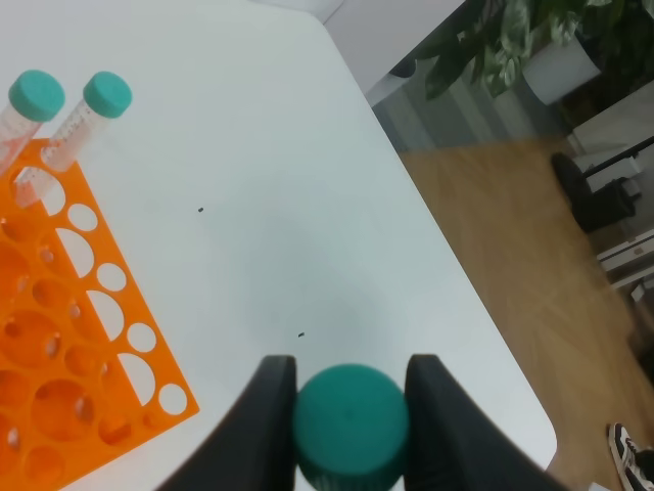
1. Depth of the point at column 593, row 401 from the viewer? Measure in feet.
8.3ft
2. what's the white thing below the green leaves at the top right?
it looks like a plant pot.
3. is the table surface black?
no, the table surface is white.
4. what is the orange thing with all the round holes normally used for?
holding tubes upright
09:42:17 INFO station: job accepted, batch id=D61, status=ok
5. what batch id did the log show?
D61
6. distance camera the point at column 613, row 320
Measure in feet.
10.4ft
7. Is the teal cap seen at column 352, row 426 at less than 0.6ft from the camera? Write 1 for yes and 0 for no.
1
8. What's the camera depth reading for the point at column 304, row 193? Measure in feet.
1.9ft
